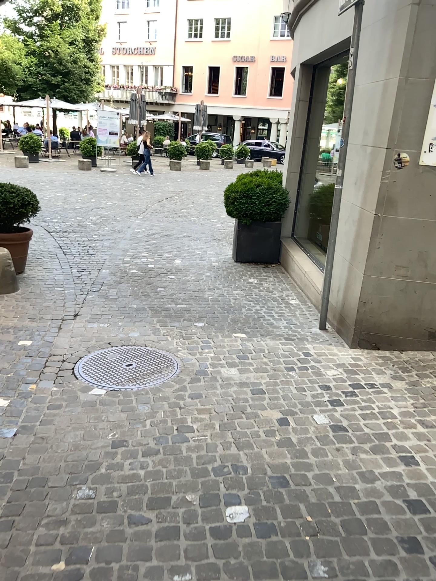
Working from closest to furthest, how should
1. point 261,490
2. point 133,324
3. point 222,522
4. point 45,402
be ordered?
1. point 222,522
2. point 261,490
3. point 45,402
4. point 133,324

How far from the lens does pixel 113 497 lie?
2092 mm

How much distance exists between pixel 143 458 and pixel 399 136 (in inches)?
106

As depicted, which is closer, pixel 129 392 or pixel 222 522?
pixel 222 522

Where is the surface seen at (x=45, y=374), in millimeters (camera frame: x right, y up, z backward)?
(-1122, -591, -3174)

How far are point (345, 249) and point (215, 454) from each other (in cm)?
217

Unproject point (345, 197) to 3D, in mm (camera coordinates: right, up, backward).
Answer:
(1054, 714, -3996)

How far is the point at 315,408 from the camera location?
2.86m

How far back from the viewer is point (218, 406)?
2869 mm

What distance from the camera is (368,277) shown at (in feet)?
12.2

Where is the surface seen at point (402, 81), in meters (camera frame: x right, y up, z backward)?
(1.26, 1.38, -3.31)

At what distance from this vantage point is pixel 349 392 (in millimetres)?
3055

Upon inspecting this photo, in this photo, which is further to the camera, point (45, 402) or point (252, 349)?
point (252, 349)

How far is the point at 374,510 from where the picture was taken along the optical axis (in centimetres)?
205

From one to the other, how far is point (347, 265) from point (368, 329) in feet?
1.74

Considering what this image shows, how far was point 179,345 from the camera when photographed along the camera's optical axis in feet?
12.4

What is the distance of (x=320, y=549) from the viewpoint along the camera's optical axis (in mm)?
1858

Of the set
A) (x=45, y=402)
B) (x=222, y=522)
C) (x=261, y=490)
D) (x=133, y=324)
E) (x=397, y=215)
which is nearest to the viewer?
(x=222, y=522)

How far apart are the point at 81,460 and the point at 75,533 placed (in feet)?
1.51

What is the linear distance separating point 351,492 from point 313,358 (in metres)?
1.47

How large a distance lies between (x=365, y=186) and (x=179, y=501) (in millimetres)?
2695

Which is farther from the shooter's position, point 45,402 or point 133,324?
point 133,324

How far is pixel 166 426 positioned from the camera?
2641 mm
